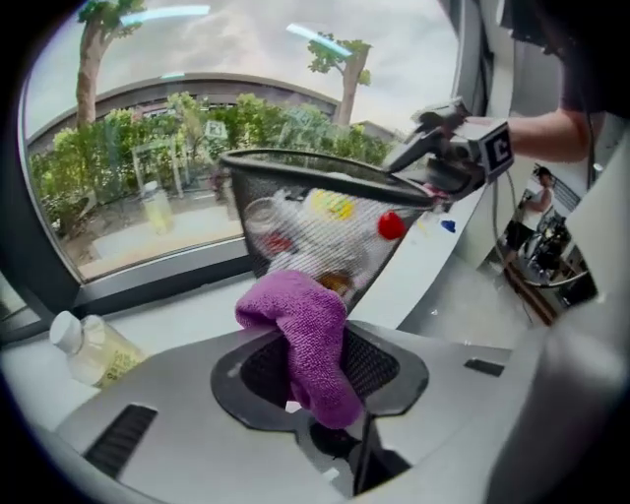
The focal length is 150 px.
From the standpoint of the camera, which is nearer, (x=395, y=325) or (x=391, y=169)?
(x=391, y=169)

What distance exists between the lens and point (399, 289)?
1.232 ft

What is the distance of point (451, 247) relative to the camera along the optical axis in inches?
25.18

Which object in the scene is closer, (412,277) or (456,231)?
(412,277)

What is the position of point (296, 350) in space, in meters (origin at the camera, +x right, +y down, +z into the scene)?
(-0.013, 0.061, 0.081)

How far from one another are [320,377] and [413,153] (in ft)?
0.895

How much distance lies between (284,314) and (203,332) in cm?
26.4

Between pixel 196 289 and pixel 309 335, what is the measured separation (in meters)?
0.340

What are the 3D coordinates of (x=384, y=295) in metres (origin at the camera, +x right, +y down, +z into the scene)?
(0.170, 0.115, 0.354)

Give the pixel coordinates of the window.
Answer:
(148, 148)

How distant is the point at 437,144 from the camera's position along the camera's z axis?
15.0 centimetres

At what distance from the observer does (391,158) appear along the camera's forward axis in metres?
0.187

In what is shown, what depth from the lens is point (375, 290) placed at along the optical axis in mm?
365

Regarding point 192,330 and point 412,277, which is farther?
point 412,277

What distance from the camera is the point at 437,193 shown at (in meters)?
0.173

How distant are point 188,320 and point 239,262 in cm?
16.5

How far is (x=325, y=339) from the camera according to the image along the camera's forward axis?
84mm

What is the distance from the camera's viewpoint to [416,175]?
0.193 m
